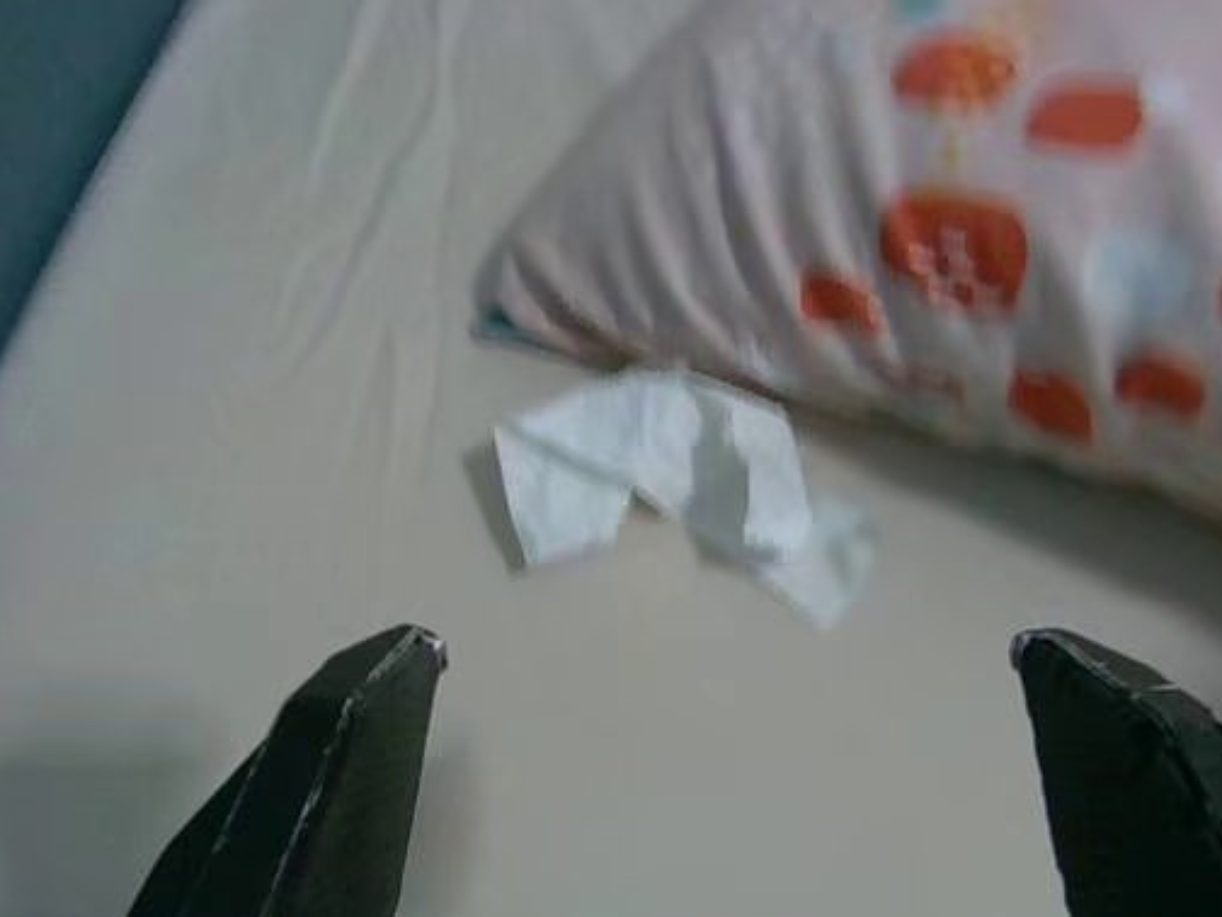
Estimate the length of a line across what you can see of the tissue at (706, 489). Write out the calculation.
Physical size ≈ 13.2 cm
Endpoints: (492, 447), (858, 520)
Apparent size = √((858 - 492)² + (520 - 447)²) = 373 px
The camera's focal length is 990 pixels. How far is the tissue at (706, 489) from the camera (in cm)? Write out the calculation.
Depth = focal length × physical size / apparent size = 990 × 13.2 / 373 = 35.0 cm
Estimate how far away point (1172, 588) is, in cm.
33.0
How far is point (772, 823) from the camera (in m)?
0.306
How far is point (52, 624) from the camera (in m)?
0.348
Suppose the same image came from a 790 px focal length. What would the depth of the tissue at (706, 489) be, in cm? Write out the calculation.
Depth = focal length × physical size / apparent size = 790 × 13.2 / 373 = 28.0 cm
